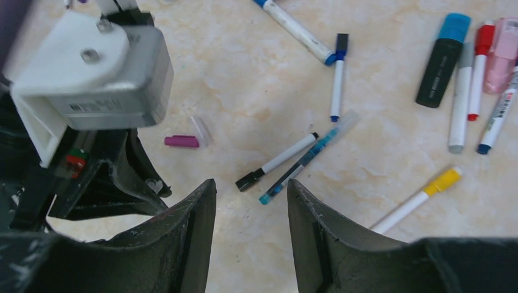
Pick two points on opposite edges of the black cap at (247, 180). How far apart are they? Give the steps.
True size ~ 3.2 cm
Edge pixels: (238, 187), (263, 171)
Size in the image = sqrt((263 - 238)**2 + (187 - 171)**2) = 30 px
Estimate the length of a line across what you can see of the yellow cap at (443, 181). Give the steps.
True size ~ 4.0 cm
Edge pixels: (426, 193), (461, 170)
Size in the image = sqrt((461 - 426)**2 + (193 - 170)**2) = 42 px
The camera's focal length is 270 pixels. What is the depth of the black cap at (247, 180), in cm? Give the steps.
Distance from the camera = focal length * true size / size in the image = 270 * 3.2 / 30 = 28.8 cm
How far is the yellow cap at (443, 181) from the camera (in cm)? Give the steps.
Distance from the camera = focal length * true size / size in the image = 270 * 4.0 / 42 = 25.7 cm
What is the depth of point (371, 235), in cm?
7.5
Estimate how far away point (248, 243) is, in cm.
28.5
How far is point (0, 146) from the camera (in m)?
0.13
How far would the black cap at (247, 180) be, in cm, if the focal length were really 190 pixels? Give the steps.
Distance from the camera = focal length * true size / size in the image = 190 * 3.2 / 30 = 20.3 cm
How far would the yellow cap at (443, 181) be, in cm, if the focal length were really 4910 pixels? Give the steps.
Distance from the camera = focal length * true size / size in the image = 4910 * 4.0 / 42 = 467.6 cm
